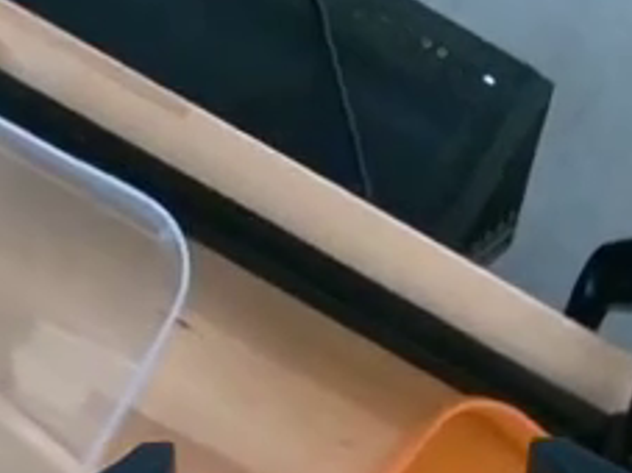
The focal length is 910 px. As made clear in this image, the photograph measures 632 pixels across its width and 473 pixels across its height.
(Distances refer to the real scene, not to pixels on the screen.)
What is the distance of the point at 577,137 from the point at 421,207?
57.5cm

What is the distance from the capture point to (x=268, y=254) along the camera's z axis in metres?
0.346

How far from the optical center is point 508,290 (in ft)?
1.145

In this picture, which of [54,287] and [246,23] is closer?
[54,287]

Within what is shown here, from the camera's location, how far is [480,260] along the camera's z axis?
738 millimetres

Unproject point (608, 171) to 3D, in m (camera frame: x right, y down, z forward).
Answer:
(0.382, -0.083, 1.215)

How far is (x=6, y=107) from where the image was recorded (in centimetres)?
35.5

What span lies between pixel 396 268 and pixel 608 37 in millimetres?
992

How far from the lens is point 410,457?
13.03 inches

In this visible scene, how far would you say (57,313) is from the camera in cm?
35.2

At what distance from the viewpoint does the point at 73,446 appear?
1.137ft

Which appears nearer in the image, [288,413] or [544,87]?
[288,413]

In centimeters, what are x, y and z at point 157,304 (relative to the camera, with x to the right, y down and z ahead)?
(-6.3, 2.7, 35.2)

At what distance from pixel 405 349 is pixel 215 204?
9.1 cm

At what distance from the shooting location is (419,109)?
0.729m

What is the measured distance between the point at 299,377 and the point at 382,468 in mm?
48

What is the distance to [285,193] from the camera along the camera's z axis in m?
0.353

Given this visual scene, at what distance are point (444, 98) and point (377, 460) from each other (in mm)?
437

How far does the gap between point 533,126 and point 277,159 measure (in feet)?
1.418

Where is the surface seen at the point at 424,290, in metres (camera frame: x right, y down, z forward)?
(0.041, 0.021, 0.345)
